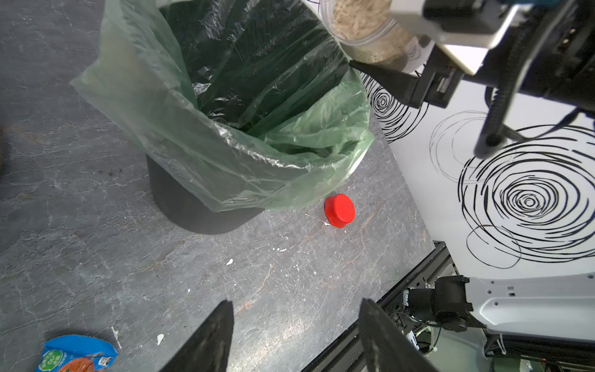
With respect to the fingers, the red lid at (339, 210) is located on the right.
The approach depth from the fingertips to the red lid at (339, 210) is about 12.9 in.
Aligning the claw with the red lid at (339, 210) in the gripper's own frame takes 3.8 in to the right and 6.3 in down.
